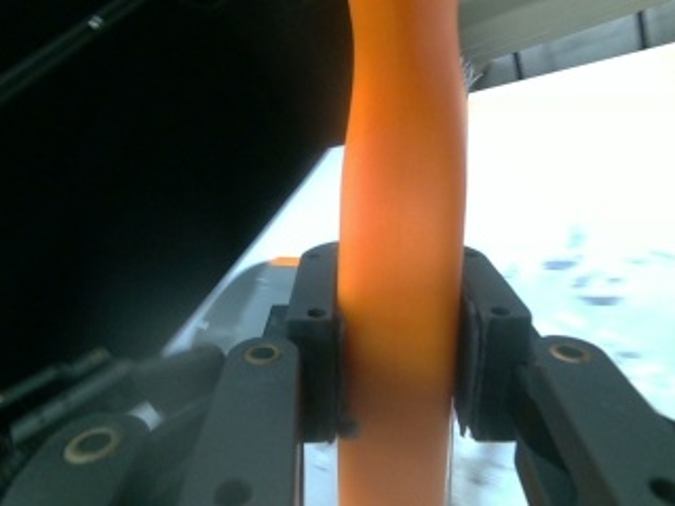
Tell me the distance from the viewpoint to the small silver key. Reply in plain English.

This image doesn't seem to have a small silver key in it.

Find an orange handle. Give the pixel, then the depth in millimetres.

(403, 243), 80 millimeters

